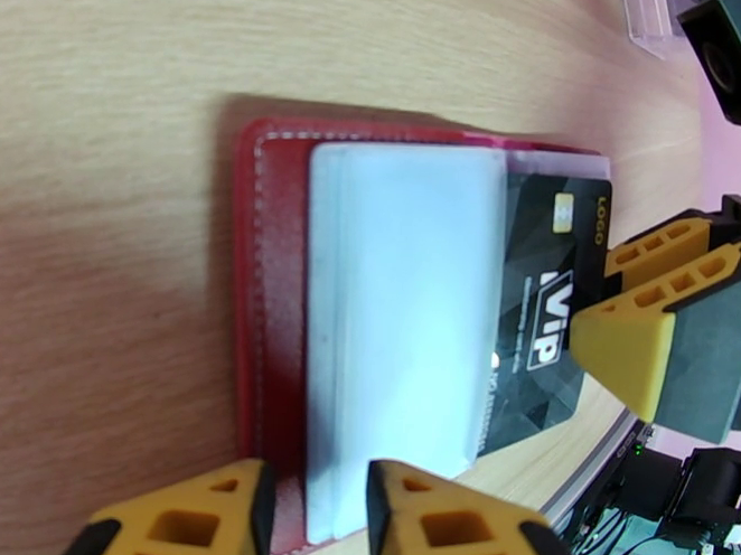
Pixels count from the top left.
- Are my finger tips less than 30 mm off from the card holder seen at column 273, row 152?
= Nope.
